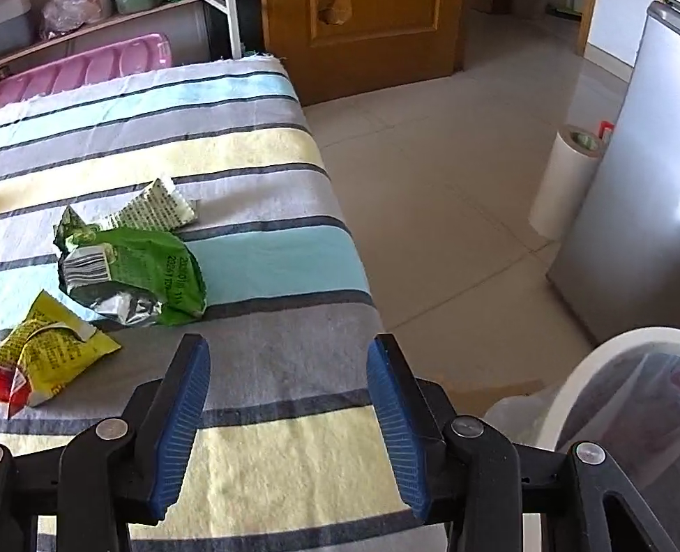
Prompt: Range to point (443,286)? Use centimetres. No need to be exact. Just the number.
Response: 87

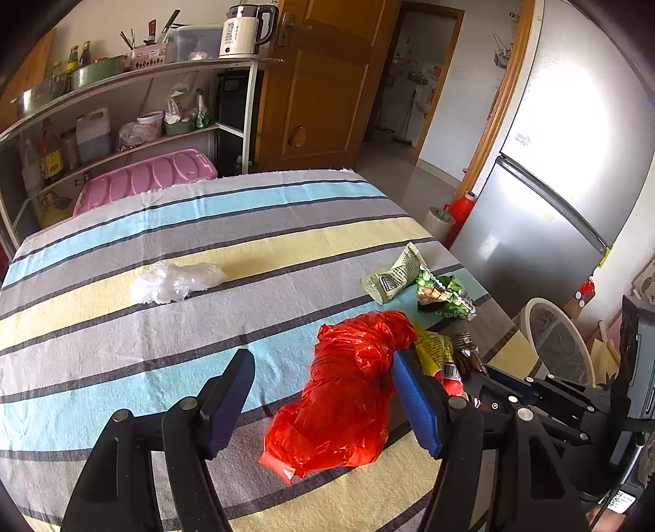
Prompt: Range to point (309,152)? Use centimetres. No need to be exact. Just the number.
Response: 127

